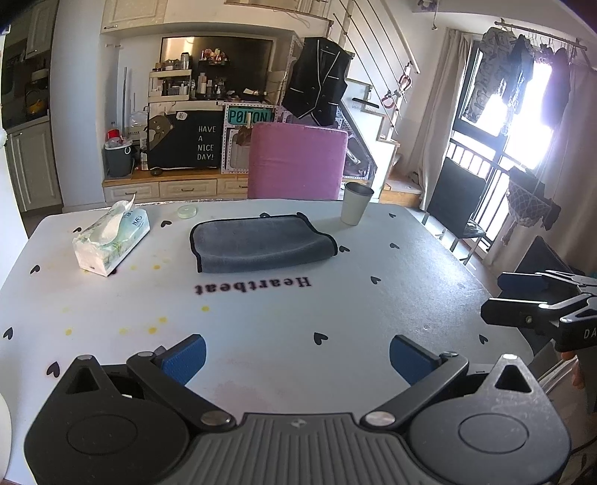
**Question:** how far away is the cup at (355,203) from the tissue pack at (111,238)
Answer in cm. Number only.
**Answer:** 58.1

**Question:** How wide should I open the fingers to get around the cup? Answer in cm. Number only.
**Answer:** 6.5

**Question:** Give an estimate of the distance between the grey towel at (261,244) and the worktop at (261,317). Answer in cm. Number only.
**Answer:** 19.2

